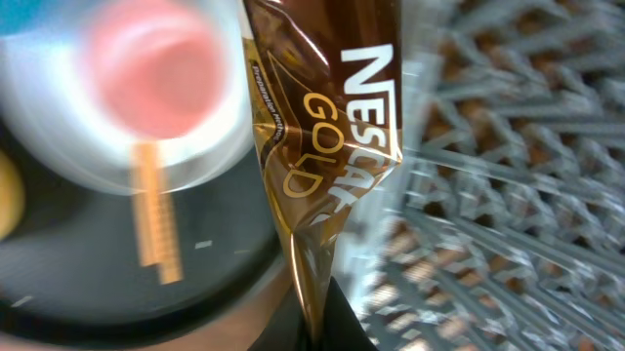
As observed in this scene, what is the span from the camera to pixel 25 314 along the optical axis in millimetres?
269

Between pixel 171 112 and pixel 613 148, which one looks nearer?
pixel 171 112

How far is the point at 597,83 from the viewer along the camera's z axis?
28.4 centimetres

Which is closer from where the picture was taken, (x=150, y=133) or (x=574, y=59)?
(x=150, y=133)

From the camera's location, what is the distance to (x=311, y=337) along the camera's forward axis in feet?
0.22

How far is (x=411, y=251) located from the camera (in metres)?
0.29

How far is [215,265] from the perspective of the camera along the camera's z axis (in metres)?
0.28

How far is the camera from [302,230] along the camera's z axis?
0.08 meters

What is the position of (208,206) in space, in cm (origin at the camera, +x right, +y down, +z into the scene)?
(-8.7, 2.7, 27.3)

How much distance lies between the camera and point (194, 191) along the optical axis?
0.27m

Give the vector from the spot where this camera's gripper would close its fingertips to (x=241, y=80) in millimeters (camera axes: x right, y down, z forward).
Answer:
(-55, -111, 160)

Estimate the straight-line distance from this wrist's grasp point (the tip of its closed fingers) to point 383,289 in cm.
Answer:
22.2

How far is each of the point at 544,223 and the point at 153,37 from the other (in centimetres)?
37.9

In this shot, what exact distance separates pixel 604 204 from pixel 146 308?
434mm

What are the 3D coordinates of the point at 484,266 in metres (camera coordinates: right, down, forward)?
(0.166, 0.087, 0.298)

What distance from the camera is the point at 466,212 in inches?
11.28

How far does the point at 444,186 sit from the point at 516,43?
137 mm

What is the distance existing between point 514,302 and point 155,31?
0.40 m

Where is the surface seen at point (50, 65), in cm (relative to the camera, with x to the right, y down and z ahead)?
(-19.6, -8.3, 23.7)

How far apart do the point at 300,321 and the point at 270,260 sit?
0.22 metres

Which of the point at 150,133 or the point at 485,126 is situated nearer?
the point at 150,133

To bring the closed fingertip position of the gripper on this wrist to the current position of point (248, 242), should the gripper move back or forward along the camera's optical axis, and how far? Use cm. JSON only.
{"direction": "forward", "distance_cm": 18.7}

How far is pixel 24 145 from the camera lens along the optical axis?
250mm

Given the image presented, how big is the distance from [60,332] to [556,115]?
0.48m

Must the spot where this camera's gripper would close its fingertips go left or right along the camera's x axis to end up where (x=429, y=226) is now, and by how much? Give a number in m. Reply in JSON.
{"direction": "right", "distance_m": 0.109}
